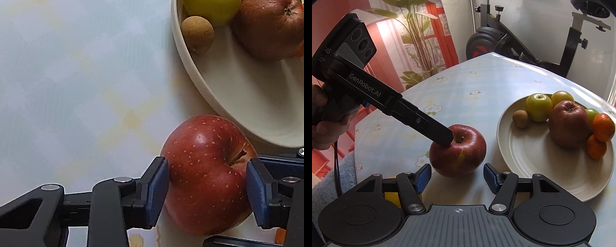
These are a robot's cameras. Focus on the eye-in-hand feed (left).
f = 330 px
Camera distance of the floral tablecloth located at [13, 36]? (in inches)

7.7 inches

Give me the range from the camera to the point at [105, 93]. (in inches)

8.5 inches

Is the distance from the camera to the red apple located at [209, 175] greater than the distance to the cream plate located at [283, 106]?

No

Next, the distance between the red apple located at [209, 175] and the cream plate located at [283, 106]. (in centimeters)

17.3 centimeters

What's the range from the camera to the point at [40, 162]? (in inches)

7.2 inches

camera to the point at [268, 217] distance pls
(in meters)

0.102 meters

